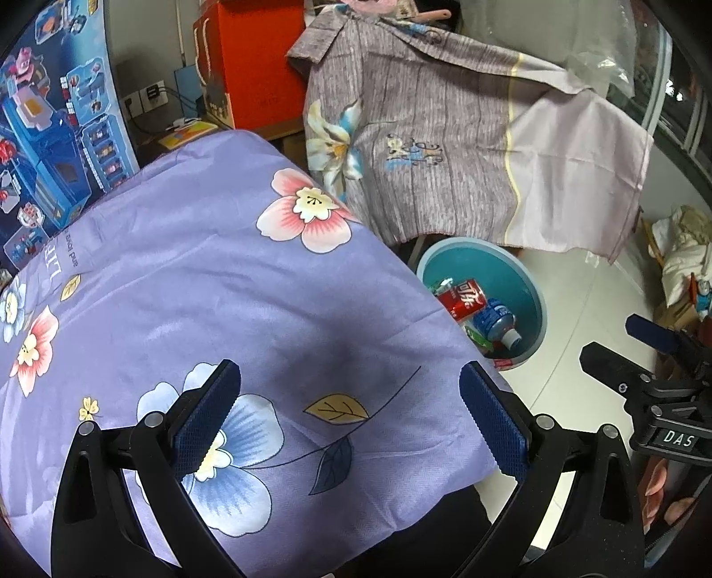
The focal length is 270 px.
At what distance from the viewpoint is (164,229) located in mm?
341

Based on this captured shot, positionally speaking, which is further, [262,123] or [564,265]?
[564,265]

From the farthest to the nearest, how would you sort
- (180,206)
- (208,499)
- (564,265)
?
1. (564,265)
2. (180,206)
3. (208,499)

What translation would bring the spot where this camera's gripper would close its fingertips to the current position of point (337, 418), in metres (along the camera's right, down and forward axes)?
(-0.008, 0.074, 0.081)

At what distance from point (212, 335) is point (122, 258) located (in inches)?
9.11

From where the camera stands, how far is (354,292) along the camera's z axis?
0.28 m

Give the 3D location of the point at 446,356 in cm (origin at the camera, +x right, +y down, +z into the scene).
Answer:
(9.3, 6.5, 24.3)

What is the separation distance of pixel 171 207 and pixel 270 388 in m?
0.34

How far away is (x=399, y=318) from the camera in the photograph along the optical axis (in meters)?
0.27

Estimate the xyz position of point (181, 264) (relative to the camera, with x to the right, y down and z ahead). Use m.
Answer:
(-0.216, -0.030, 0.306)

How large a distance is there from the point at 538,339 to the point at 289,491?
37.4 centimetres

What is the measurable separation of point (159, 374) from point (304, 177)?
12.91 inches

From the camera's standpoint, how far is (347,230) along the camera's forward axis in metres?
0.33

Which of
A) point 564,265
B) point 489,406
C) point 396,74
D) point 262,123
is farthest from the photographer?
point 564,265

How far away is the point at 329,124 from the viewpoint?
0.49m

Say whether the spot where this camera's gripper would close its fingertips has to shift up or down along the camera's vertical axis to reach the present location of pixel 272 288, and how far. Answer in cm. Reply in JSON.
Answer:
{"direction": "up", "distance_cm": 3.4}

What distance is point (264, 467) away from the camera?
0.596 ft

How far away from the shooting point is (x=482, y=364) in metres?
0.24

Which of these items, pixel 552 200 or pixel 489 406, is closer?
pixel 489 406

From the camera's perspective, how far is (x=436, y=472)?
180 mm

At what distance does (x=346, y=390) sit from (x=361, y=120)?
54.5 cm

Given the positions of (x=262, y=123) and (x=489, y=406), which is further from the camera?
(x=262, y=123)

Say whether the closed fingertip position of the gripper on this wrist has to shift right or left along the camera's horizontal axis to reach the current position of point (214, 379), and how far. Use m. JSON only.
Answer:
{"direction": "left", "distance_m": 0.050}

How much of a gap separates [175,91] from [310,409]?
94.5 cm

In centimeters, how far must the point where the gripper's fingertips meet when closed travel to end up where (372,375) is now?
11.3

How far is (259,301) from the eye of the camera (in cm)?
27.6

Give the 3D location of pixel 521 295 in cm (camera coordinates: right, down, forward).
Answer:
(30.6, 1.3, 41.4)
